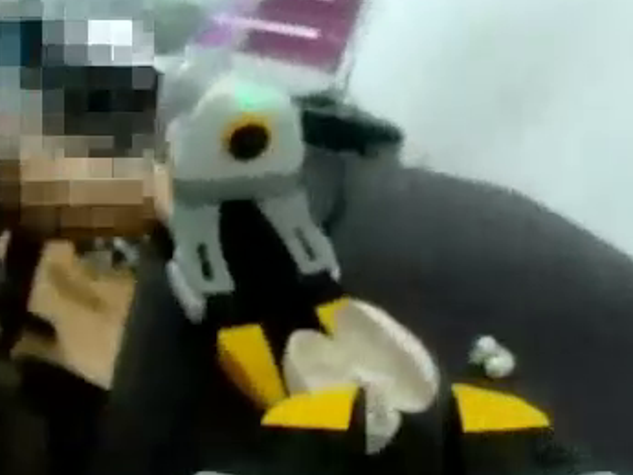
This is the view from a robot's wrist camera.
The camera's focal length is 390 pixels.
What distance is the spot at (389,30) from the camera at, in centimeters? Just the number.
154.8
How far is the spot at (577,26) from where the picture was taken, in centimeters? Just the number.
60.2
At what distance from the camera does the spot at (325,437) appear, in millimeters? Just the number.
81
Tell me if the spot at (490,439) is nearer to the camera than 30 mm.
no
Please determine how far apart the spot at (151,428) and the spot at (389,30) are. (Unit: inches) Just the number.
69.7
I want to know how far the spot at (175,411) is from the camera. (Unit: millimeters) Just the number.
154
